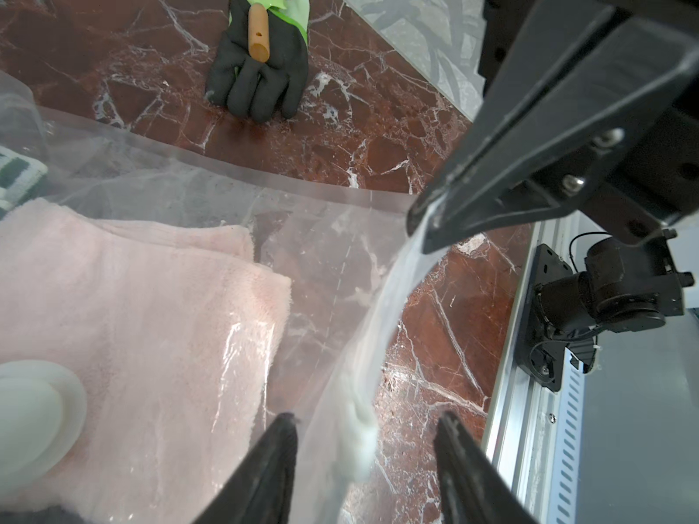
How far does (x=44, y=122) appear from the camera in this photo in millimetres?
253

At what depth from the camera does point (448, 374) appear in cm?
31.2

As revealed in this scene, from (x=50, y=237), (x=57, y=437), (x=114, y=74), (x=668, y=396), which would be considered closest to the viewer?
(x=57, y=437)

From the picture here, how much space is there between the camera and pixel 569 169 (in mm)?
102

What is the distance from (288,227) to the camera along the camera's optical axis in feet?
0.991

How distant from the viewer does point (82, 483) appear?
0.159m

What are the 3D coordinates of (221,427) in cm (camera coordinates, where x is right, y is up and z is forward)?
(-7.1, -8.7, 16.9)

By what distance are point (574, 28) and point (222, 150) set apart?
0.300 metres

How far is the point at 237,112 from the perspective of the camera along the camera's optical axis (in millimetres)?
304

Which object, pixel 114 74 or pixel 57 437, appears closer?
pixel 57 437

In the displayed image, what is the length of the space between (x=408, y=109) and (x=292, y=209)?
10.45 inches

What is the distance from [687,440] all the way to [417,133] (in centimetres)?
61.2

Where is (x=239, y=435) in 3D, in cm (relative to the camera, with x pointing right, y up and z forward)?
(-6.2, -9.2, 17.0)

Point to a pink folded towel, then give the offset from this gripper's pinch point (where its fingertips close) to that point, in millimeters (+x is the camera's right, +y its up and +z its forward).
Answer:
[129,318], offset (-138, 18, 90)

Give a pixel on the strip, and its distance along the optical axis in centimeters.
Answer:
[384, 318], 9.2 centimeters

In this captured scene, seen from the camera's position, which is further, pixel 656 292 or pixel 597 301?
pixel 597 301

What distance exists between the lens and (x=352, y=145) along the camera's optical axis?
14.86 inches

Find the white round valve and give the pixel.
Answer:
[12, 422]

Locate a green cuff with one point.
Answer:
(296, 12)

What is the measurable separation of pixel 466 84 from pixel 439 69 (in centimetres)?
6.2

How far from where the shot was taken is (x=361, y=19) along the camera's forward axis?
485mm
